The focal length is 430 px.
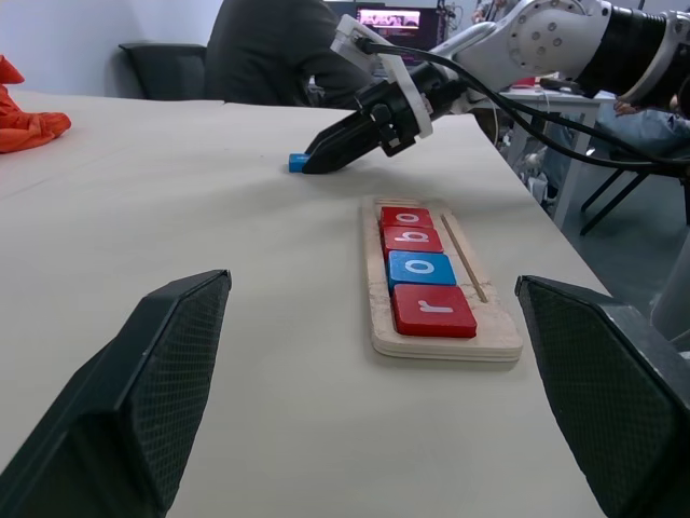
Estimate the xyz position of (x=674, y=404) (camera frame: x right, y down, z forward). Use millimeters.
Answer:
(44, 19, 56)

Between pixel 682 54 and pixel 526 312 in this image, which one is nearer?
pixel 526 312

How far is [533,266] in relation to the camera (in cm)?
24.9

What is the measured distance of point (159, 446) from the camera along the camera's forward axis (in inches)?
2.49

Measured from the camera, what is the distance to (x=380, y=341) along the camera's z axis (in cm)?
17.0

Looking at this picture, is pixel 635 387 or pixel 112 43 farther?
pixel 112 43

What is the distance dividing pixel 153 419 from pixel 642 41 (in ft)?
1.164

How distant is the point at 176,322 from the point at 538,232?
0.894 ft

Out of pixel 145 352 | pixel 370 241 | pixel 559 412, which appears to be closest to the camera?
pixel 145 352

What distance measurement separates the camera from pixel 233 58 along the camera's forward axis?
2.826 ft

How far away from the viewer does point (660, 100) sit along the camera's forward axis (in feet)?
0.949

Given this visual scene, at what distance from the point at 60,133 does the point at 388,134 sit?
0.361 metres

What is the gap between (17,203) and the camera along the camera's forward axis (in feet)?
0.986

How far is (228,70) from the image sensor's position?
86.6 centimetres

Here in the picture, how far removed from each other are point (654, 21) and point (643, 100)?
0.050 m

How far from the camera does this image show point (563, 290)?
84 millimetres

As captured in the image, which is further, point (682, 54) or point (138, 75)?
point (138, 75)

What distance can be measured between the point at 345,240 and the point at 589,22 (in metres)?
0.218

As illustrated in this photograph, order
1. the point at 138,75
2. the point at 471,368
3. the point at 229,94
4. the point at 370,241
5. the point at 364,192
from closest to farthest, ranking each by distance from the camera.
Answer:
the point at 471,368, the point at 370,241, the point at 364,192, the point at 229,94, the point at 138,75

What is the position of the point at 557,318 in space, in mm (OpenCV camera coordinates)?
(43, 11, 83)

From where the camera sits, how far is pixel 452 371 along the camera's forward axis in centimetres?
16.6

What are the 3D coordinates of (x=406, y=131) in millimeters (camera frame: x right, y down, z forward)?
(49, -101, 327)

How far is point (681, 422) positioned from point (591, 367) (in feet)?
0.060
